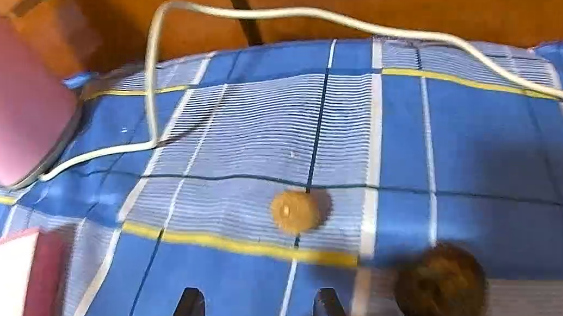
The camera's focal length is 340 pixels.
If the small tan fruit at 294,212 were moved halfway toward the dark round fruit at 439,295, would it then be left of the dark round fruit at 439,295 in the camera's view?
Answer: yes
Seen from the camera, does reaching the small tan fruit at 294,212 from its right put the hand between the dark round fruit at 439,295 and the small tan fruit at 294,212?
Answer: yes
